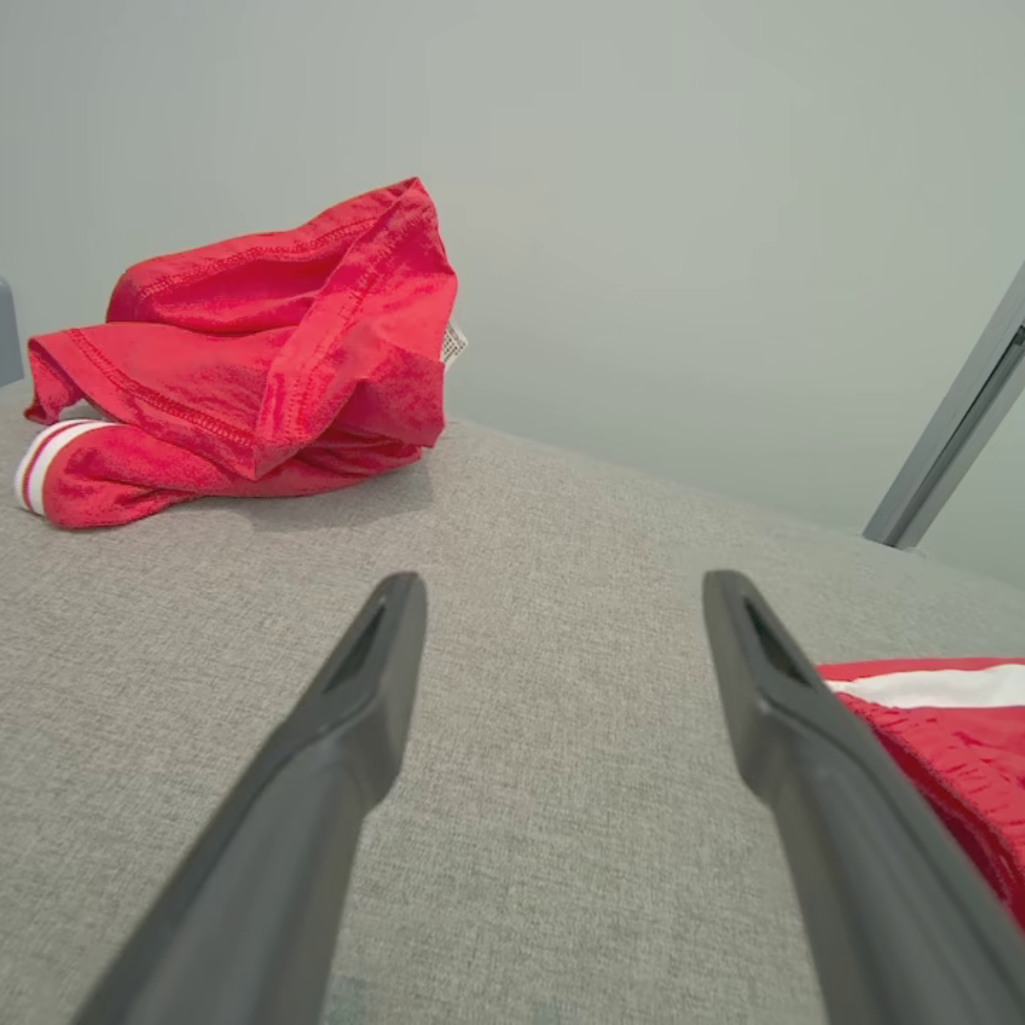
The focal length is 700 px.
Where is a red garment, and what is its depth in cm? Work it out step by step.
Pixel: (261, 358)
Endpoints: (39, 437), (450, 310)
Size in pixels = √((450 - 39)² + (437 - 310)²) = 430 px
Actual size ≈ 16.7 cm
Distance = focal length · actual size / size in pixels = 700 · 16.7 / 430 = 27.2 cm
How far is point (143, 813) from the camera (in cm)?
17.5
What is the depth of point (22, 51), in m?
0.589
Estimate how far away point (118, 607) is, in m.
0.226
